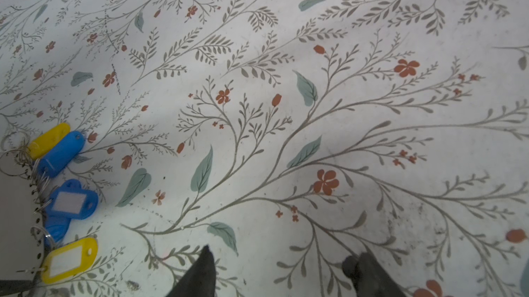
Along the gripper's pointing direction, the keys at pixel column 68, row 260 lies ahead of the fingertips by 2.3 inches.
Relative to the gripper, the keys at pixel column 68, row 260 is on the left.
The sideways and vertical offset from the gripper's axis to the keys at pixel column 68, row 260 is 6.4 inches to the left and 2.9 inches down.
